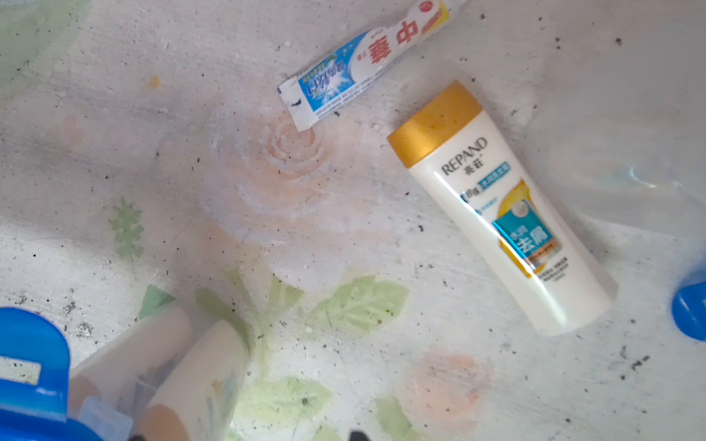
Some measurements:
Prompt: delta depth the gold-capped bottle @ 505,212 vs pixel 21,357?
Response: Approximately 12.9 cm.

Prompt: Depth estimate for the toothpaste tube @ 379,49, please.
Response: Around 22.3 cm.

Prompt: How far would I have to move to get from pixel 342,182 to pixel 652,67 in a straight line?
Response: It comes to 15.5 cm.

Prompt: I'd like the distance from the camera to pixel 352,153.
Response: That's 24.2 cm.

Prompt: Where along the depth axis is pixel 323,282, counting from the camera?
Response: 24.8 cm, roughly.

Prompt: Could you estimate how far pixel 516,412 is from the camera?
Response: 26.3 cm, roughly.

